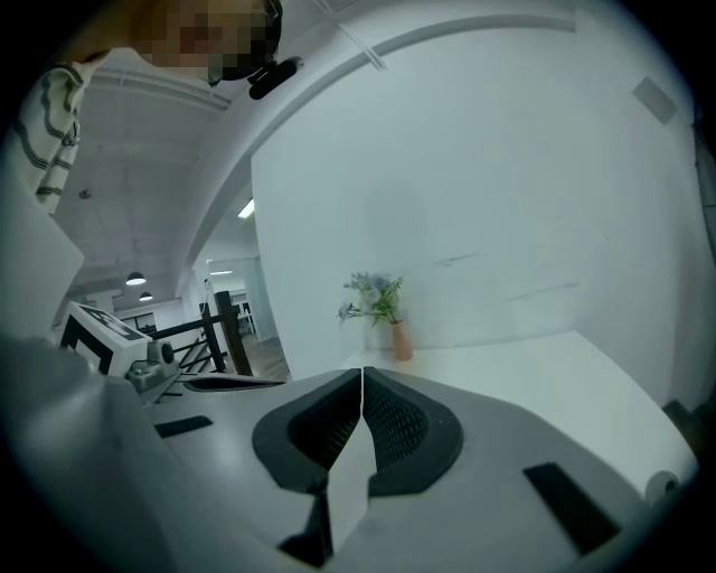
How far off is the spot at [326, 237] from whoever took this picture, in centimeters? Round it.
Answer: 70 centimeters
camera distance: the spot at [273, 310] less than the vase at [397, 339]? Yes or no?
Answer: no
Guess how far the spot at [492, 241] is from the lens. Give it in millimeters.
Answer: 412 millimeters
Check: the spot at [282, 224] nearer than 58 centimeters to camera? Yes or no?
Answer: no
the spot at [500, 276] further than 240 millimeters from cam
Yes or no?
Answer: yes
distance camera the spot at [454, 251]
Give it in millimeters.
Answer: 474 millimeters
